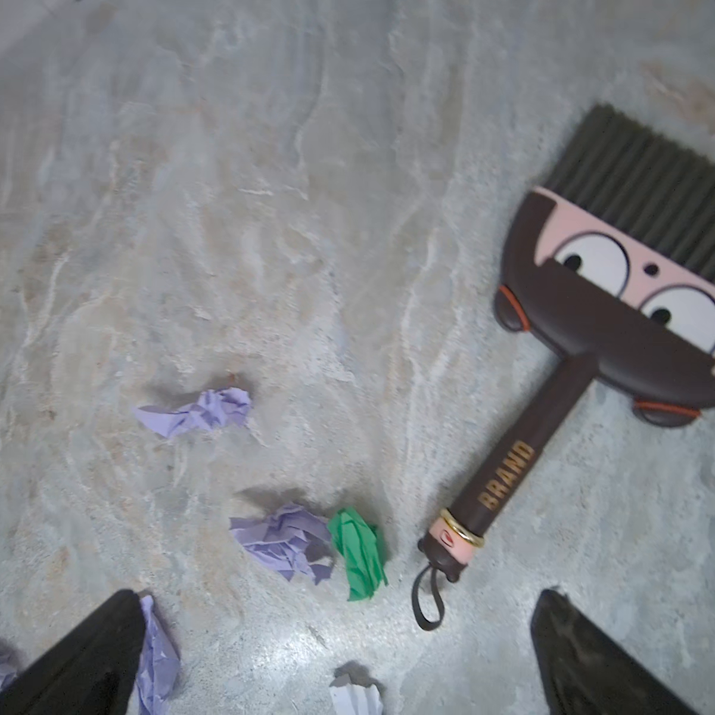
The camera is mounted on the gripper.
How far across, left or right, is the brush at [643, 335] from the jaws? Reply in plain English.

Maybe 0.176 m to the right.

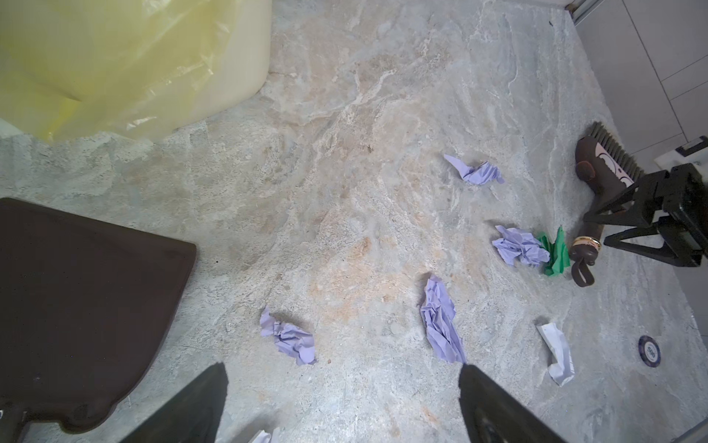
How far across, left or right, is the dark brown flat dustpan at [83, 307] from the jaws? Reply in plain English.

Maybe 0.218 m to the left.

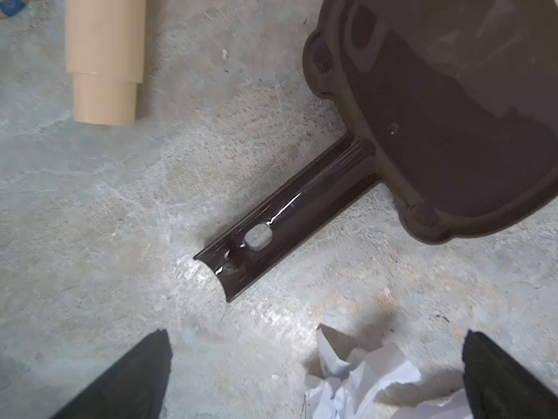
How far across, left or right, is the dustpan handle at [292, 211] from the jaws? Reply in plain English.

Maybe 0.011 m to the left.

